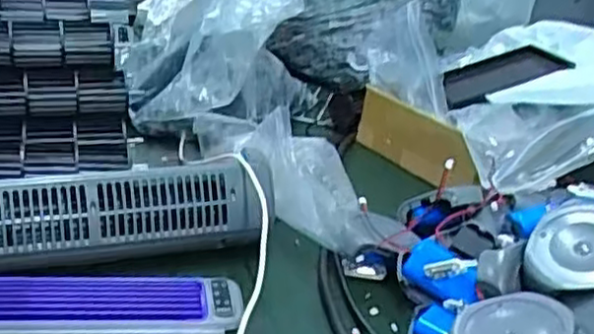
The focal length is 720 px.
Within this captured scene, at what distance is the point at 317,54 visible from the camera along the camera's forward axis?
0.942 m

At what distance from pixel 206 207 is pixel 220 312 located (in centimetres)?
10.7

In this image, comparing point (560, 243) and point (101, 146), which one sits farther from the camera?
point (101, 146)

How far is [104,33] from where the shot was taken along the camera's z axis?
61.8 cm

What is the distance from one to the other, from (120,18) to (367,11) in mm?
315

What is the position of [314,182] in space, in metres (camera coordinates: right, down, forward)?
(0.016, 0.015, 0.698)

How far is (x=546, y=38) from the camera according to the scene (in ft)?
2.782

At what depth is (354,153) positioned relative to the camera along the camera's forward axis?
0.825 m

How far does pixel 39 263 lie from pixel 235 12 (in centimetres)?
31.5

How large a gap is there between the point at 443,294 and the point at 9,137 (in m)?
0.374

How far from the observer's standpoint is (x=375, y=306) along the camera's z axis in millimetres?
572

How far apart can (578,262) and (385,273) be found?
0.145 m

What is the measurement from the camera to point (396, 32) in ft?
2.890

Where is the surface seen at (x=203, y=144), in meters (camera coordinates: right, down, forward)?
(-0.101, -0.024, 0.768)

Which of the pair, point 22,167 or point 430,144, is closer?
point 22,167

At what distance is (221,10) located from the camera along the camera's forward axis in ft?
2.343

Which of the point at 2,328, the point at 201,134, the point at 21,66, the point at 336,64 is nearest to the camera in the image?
the point at 2,328

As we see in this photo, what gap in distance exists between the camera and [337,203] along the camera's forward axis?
0.689 metres

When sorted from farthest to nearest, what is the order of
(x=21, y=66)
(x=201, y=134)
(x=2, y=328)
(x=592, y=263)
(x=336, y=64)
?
(x=336, y=64) > (x=201, y=134) > (x=21, y=66) > (x=592, y=263) > (x=2, y=328)

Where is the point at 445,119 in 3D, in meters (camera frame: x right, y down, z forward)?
(0.147, -0.046, 0.749)

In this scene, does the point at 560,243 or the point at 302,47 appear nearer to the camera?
the point at 560,243

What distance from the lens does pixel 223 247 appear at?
1.965ft

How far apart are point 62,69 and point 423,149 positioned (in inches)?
15.64
